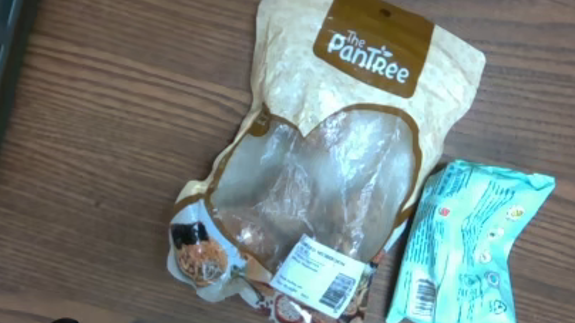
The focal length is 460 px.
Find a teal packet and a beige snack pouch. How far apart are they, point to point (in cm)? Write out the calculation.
Teal packet: pixel (483, 201), depth ≈ 28.5 cm
Beige snack pouch: pixel (365, 77), depth ≈ 28.4 cm
Gap across the image ≈ 10.5 cm
Depth gap = 28.5 - 28.4 = 0.1 cm
Total distance = sqrt(gap across the image^2 + depth gap^2) = sqrt(10.5^2 + 0.1^2) = 10.5 cm
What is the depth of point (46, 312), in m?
0.30
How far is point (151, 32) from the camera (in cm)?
30.4
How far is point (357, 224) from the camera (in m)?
0.28
